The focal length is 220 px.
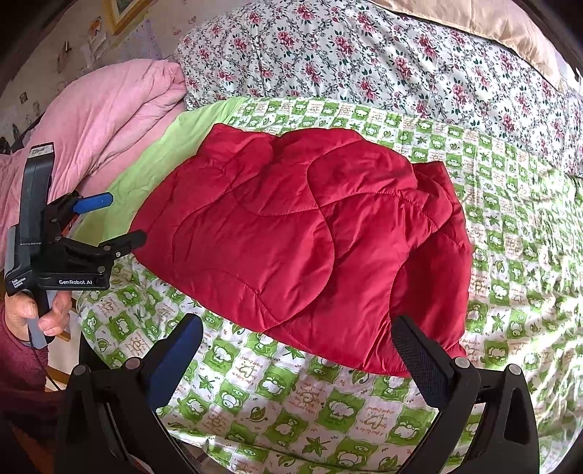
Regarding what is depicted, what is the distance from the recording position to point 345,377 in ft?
0.685

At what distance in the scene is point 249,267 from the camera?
0.215 meters

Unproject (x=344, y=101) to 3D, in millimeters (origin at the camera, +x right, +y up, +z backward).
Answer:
(127, 382, -480)

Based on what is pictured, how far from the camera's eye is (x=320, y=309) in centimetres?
19.1

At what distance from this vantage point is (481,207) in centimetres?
28.9

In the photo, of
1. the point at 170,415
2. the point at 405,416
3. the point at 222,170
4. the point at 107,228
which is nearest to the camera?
the point at 405,416

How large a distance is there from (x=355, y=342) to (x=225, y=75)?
0.746m

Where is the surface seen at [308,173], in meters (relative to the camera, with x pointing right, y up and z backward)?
(0.017, 0.093, -0.266)

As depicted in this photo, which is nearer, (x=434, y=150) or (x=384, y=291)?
(x=384, y=291)

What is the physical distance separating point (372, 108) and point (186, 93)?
2.193 feet

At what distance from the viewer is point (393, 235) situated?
0.210 metres

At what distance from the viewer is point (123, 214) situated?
0.459m

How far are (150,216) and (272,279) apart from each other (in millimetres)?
238

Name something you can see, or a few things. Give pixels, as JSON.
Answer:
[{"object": "pink quilt", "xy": [102, 120]}]

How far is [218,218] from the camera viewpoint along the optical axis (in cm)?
25.0

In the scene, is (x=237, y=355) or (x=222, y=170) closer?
(x=237, y=355)

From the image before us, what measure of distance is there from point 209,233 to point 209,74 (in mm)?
628

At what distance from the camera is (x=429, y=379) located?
0.215 ft
